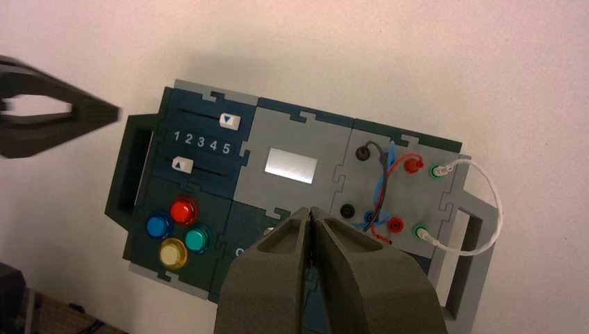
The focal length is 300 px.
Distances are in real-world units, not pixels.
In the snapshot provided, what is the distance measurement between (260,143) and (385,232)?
14.8cm

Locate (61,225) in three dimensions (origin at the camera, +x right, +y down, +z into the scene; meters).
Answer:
(-0.353, 0.092, 0.446)

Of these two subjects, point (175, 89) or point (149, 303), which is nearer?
point (175, 89)

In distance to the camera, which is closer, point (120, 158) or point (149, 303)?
point (120, 158)

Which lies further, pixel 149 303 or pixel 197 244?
pixel 149 303

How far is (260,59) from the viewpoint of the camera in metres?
0.395

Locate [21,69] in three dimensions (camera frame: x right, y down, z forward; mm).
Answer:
(-165, -58, 178)

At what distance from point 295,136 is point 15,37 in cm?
52.2

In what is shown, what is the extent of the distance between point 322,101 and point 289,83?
5.0cm

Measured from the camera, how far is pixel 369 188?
0.279 metres

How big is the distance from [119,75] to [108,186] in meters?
0.165

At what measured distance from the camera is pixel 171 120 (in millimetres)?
321

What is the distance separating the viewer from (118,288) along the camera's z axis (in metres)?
0.422

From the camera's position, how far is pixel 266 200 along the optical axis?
0.977 feet

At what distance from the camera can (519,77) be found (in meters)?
0.334

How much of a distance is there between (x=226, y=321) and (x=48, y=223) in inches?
20.85

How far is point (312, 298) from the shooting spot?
285mm

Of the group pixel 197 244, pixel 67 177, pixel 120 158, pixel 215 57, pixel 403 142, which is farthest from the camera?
pixel 67 177

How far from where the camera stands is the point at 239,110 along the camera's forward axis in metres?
0.306

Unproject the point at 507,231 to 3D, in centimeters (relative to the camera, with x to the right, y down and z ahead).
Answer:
(24.2, 7.5, 33.0)

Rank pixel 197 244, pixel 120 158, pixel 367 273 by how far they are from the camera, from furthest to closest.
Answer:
pixel 120 158, pixel 197 244, pixel 367 273

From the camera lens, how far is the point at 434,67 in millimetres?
352

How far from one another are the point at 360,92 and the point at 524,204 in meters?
0.225
